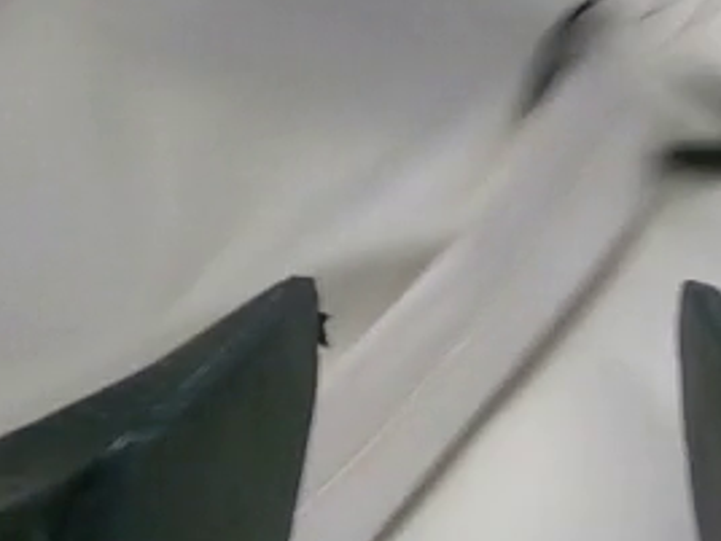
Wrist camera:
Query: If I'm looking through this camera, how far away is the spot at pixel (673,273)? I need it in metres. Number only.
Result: 0.272
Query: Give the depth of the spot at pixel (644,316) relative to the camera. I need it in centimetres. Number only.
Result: 27.0
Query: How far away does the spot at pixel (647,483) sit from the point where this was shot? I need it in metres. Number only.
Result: 0.258
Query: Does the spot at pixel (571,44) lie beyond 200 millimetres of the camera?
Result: yes
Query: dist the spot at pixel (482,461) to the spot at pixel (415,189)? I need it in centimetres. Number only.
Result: 7.2
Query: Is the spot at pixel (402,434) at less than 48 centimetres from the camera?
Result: yes
